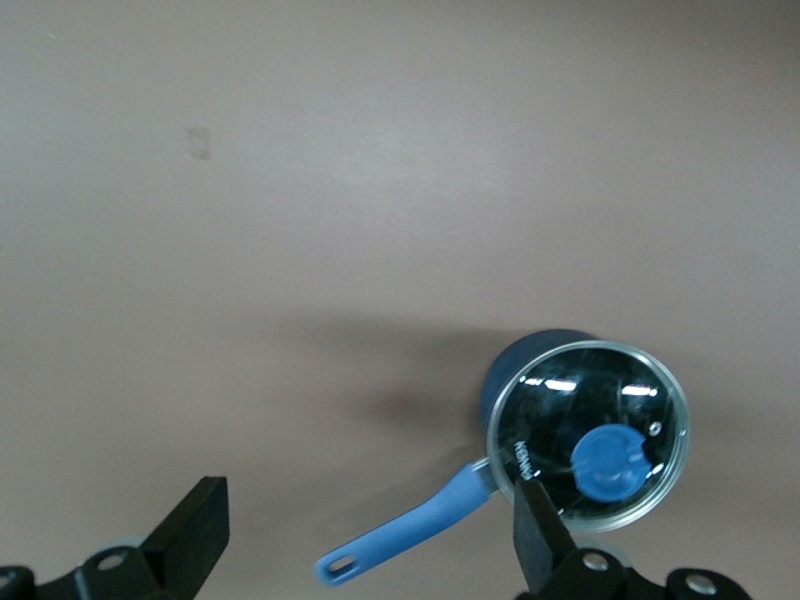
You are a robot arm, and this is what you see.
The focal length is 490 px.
If you nudge a selection box from the blue knob to the blue handle on this image using arrow keys, do you press left or right? Answer: Left
Scanning this image left to right, as in English, would you reach the blue knob after or before the centre? Answer: After
From the camera's view, if the gripper moved a little rightward, would the space between it and the blue handle get larger or smaller? Answer: Smaller
